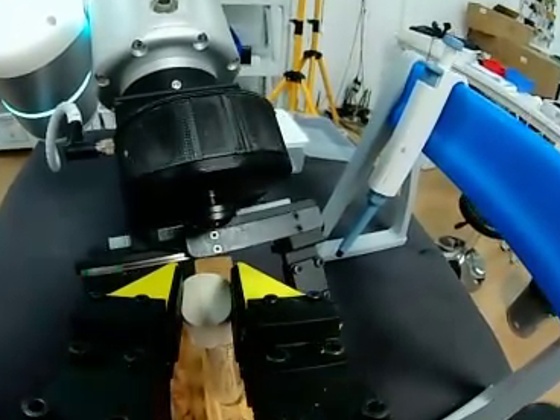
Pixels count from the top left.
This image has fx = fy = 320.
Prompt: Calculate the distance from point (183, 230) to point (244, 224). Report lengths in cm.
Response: 3.1

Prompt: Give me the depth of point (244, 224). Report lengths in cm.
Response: 16.1

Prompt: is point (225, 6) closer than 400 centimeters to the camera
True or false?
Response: true

